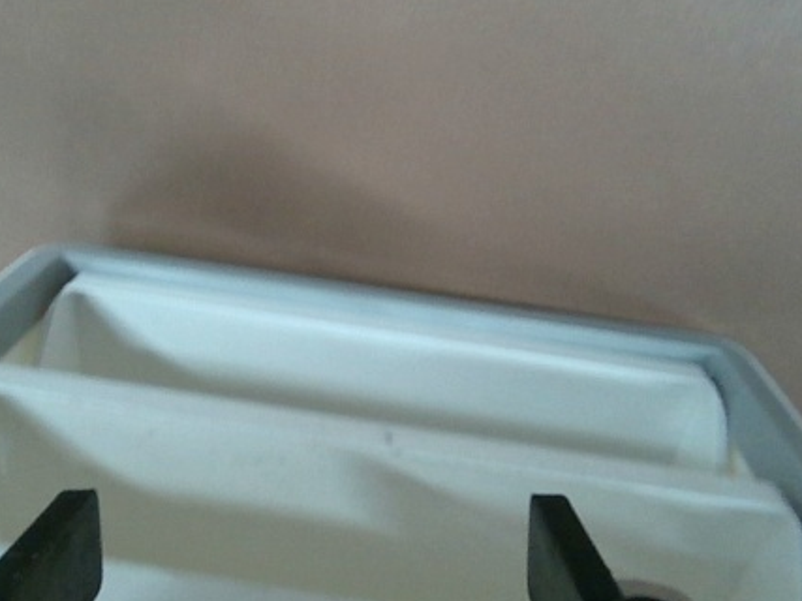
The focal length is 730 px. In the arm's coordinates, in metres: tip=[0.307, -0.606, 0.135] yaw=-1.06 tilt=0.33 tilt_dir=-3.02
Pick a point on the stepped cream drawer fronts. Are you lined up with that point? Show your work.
Stepped cream drawer fronts: at (374, 459)
Going straight down, the gripper lands at: (375, 291)
Offset right in the picture ≈ 0.008 m
Offset up in the picture ≈ -0.019 m
Picture right, in the arm's axes = (cos(yaw), sin(yaw)) = (cos(-1.06), sin(-1.06)) = (0.489, -0.872)
Picture up, in the arm's axes = (-sin(yaw), cos(yaw)) = (0.872, 0.489)
Move = offset right × picture right + offset up × picture up = 0.008 × (0.489, -0.872) + (-0.019) × (0.872, 0.489) = (-0.013, -0.016) m
New position = tip + move = (0.307, -0.606) + (-0.013, -0.016) = (0.294, -0.622) m
Length of the move = √((-0.013)² + (-0.016)²) = 0.021 m
Lined up (within 0.02 m)? 0.021 ≥ 0.02, so no
